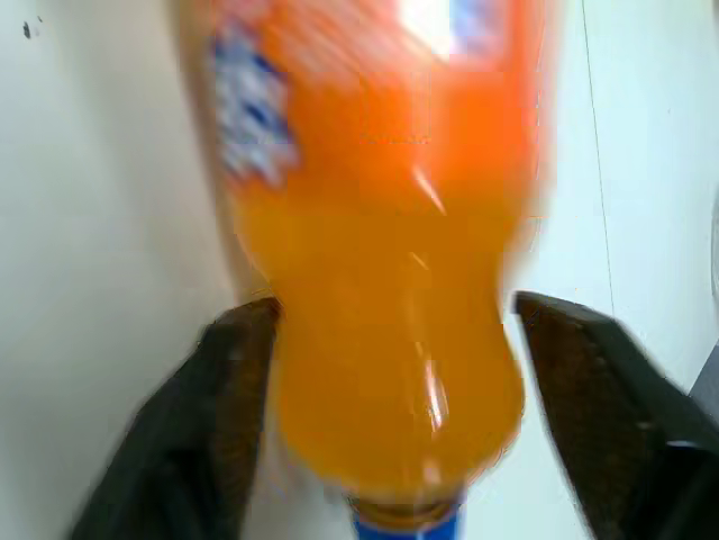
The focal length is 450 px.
Input: Let me know the depth of the spot at pixel (x=169, y=309). No need to be exact.
Output: 10 cm.
Input: Tell which is farther away: the spot at pixel (x=699, y=496) or the spot at pixel (x=455, y=402).
Output: The spot at pixel (x=455, y=402).
Input: How far away does the spot at pixel (x=94, y=101) sit from the point where this was shot? No need to be exact.
Output: 8 cm.
